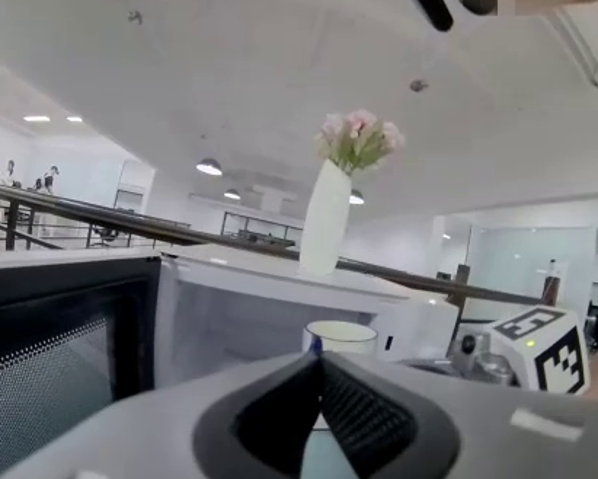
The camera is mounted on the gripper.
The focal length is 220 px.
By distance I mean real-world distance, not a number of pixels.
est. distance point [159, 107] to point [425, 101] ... 4.79 meters
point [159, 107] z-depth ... 3.63 meters
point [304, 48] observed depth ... 2.39 meters
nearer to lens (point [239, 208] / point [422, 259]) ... point [422, 259]
